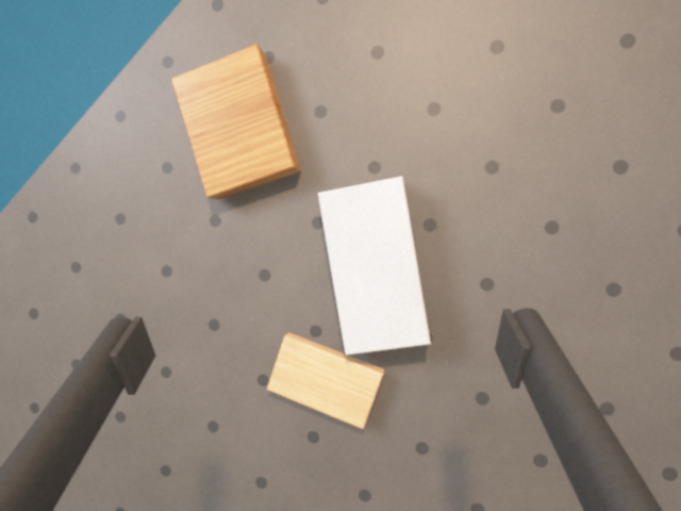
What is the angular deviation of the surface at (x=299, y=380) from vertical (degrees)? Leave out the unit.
90
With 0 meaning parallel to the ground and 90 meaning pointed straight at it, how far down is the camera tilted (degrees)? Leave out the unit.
81
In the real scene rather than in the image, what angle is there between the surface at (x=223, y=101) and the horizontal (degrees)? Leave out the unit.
0
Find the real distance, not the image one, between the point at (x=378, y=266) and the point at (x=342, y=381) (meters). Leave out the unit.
0.074
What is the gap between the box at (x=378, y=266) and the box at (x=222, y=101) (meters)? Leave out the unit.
0.022
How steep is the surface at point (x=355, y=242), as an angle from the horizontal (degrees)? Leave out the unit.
0
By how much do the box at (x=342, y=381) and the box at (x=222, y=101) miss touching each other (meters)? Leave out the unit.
0.093
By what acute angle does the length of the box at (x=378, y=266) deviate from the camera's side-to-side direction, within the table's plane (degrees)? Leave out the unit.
80
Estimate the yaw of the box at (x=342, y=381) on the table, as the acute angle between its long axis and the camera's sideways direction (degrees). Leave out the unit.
19
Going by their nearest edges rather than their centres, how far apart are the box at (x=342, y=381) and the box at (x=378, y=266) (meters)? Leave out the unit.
0.006
